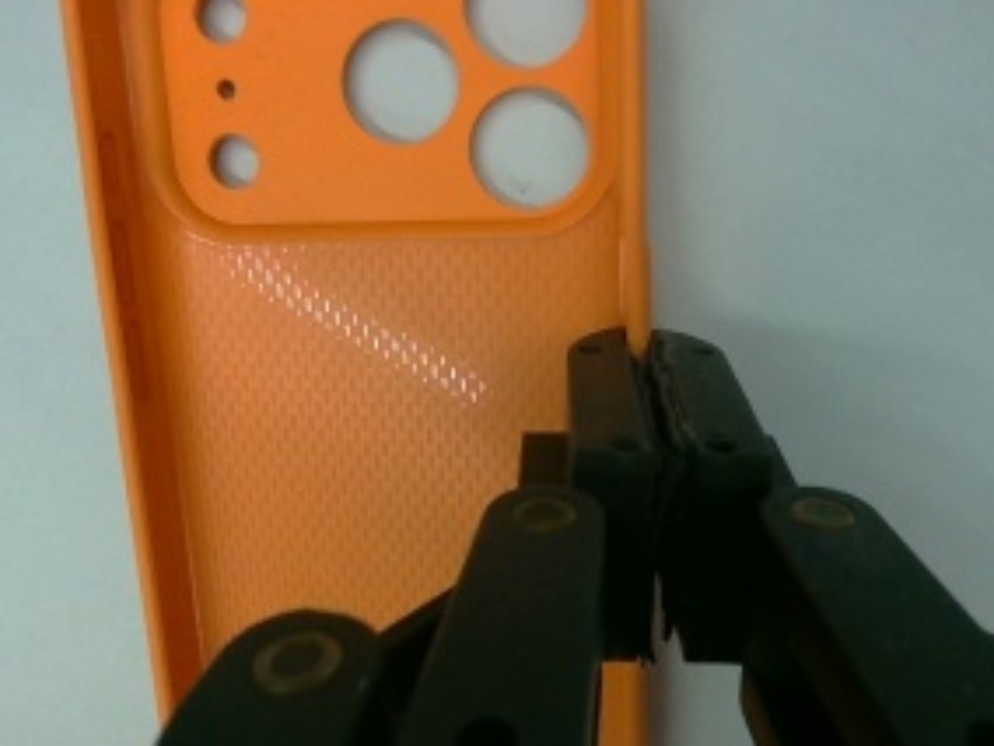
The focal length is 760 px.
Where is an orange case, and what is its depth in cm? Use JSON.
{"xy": [348, 309], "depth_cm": 9.5}
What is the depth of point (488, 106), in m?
0.106
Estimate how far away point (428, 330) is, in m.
0.095
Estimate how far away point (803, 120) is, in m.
0.102
